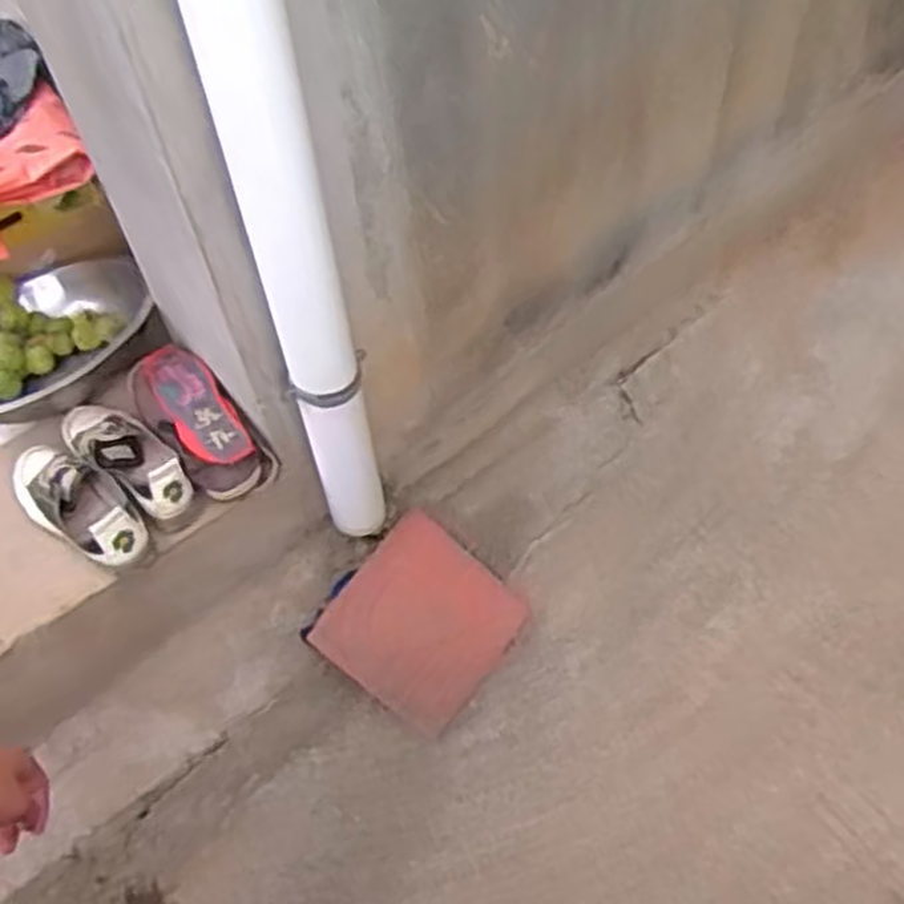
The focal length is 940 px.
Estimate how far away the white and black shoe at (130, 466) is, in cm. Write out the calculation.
Opposite edges: (70, 410), (191, 509)
Actual span across the view ≈ 19.0 cm
Span in the image = √((191 − 70)² + (509 − 410)²) = 156 px
Distance = focal length × actual span ÷ span in the image = 940 × 19.0 ÷ 156 = 114.5 cm
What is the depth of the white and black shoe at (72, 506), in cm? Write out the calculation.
Opposite edges: (15, 462), (149, 550)
Actual span across the view ≈ 19.2 cm
Span in the image = √((149 − 15)² + (550 − 462)²) = 160 px
Distance = focal length × actual span ÷ span in the image = 940 × 19.2 ÷ 160 = 112.8 cm
